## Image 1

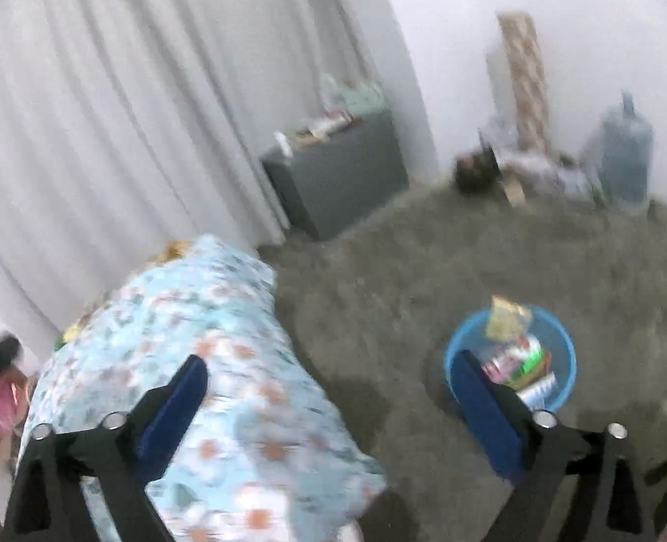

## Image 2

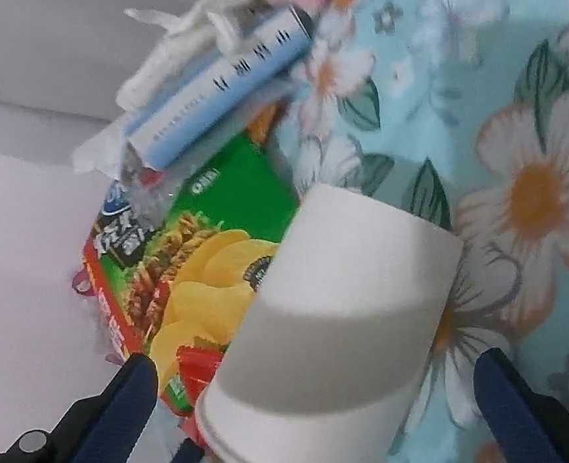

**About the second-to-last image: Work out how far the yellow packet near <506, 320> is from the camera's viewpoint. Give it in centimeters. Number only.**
52.6

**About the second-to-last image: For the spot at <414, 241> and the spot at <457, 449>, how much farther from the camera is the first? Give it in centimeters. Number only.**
59.6

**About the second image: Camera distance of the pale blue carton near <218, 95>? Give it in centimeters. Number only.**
19.5

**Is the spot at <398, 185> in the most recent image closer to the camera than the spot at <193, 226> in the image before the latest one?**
Yes

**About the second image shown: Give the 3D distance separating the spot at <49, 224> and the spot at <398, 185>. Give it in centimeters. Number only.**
119.6

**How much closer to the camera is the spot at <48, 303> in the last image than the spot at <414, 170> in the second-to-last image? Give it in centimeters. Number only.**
19.3

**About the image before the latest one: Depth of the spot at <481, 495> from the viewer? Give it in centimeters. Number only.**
44.6

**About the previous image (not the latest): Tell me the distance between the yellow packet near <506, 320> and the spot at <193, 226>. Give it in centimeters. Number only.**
121.6

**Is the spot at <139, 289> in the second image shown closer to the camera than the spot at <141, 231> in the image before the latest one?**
Yes

